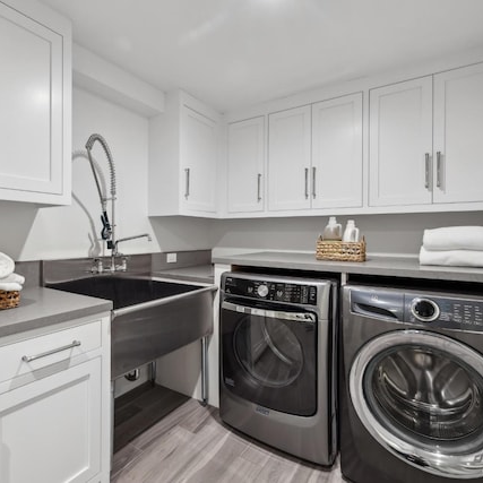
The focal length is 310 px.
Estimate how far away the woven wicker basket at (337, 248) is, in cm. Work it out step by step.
Endpoints: (315, 250), (365, 250)
Actual size ≈ 29.8 cm
Size in pixels = 365 - 315 = 50 px
Distance = focal length * actual size / size in pixels = 310 * 29.8 / 50 = 184.8 cm
